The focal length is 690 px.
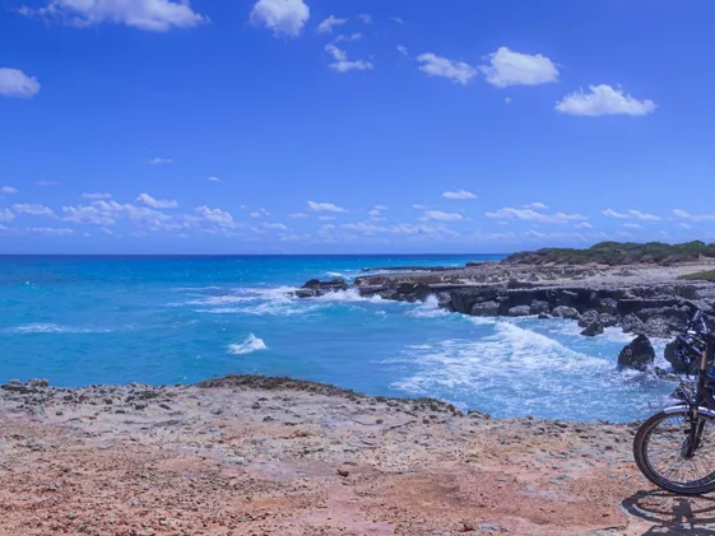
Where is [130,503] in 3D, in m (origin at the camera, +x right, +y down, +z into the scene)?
(-1.78, 1.86, 5.58)

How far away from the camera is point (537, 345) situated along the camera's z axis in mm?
21366

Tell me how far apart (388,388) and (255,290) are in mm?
42039

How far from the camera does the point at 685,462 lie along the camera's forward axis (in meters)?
5.61

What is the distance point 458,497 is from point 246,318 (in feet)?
92.8

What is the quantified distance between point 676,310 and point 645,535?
22139 millimetres

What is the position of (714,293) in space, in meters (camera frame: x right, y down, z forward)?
(14.00, 1.01, 25.79)

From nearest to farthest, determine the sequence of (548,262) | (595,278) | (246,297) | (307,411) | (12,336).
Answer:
1. (307,411)
2. (12,336)
3. (595,278)
4. (246,297)
5. (548,262)

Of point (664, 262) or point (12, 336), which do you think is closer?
point (12, 336)

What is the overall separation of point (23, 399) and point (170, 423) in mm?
2556

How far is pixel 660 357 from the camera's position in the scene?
17.9 metres

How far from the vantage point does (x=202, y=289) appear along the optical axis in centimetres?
6016

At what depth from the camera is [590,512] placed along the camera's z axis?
17.2 ft

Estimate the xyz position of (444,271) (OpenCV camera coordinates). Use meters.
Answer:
(8.64, 0.39, 67.56)

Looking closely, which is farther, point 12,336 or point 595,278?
point 595,278

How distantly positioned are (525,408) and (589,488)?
24.5 ft

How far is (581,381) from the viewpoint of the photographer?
1554 cm

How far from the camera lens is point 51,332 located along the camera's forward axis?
2786 centimetres

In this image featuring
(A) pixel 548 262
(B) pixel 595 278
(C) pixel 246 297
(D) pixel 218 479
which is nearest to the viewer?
(D) pixel 218 479

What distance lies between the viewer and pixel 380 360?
19.9 metres

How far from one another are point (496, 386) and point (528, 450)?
835cm

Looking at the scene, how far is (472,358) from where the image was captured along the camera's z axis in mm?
19541

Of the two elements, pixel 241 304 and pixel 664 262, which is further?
pixel 664 262
